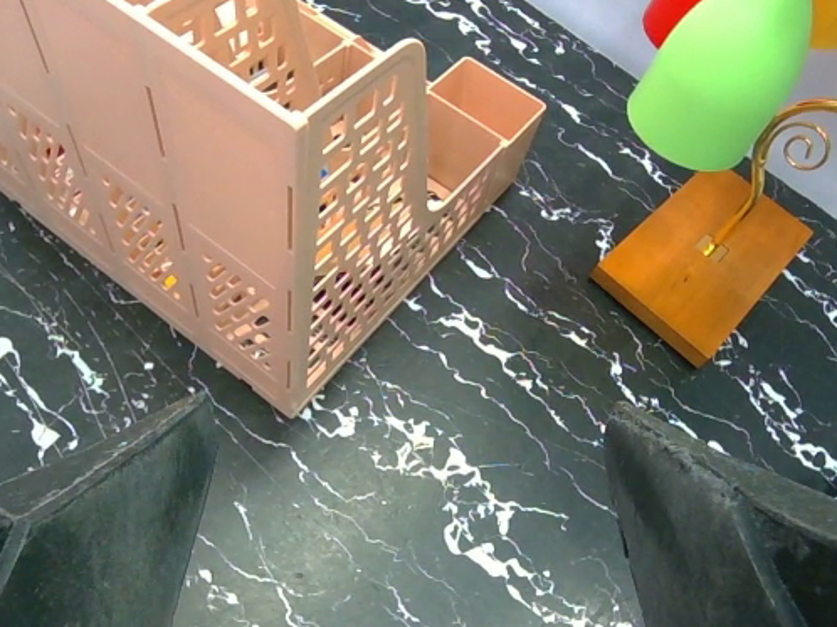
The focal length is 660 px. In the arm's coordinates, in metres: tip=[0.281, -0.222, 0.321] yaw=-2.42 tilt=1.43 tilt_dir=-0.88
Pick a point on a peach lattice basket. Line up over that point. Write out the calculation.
Peach lattice basket: at (268, 172)
Spot straight below the gripper: (317, 620)
Error right in the picture ≈ -0.047 m
Error up in the picture ≈ 0.131 m
Picture right, in the arm's axes = (cos(yaw), sin(yaw)) = (cos(-2.42), sin(-2.42)) = (-0.751, -0.661)
Picture up, in the arm's axes = (-sin(yaw), cos(yaw)) = (0.661, -0.751)
Move = error right × picture right + error up × picture up = -0.047 × (-0.751, -0.661) + 0.131 × (0.661, -0.751) = (0.122, -0.067) m
Target = tip + move = (0.281, -0.222) + (0.122, -0.067) = (0.403, -0.289) m
Distance to move = √(0.122² + (-0.067)²) = 0.139 m
Lined up already (within 0.02 m)? 0.139 ≥ 0.02, so no
